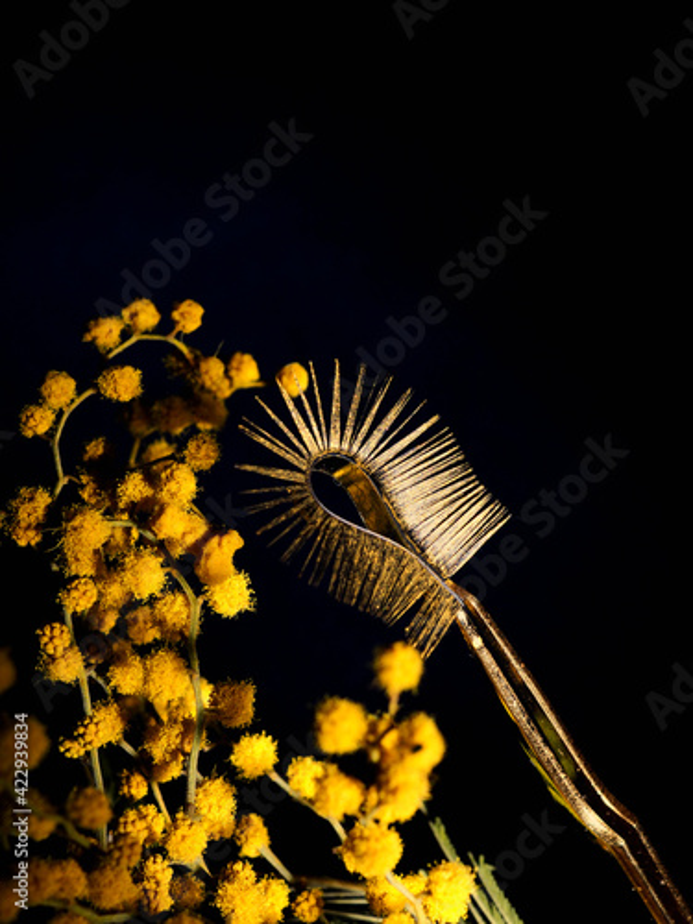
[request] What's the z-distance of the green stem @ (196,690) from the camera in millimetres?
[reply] 135 millimeters
